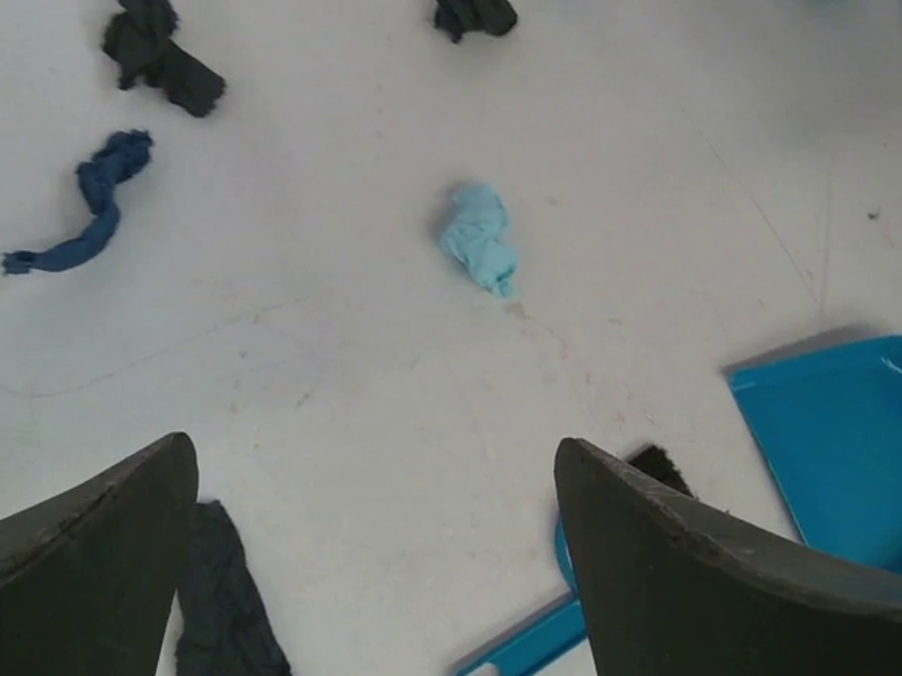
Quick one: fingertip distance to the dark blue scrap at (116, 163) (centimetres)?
26.5
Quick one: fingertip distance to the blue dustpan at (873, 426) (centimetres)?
34.9
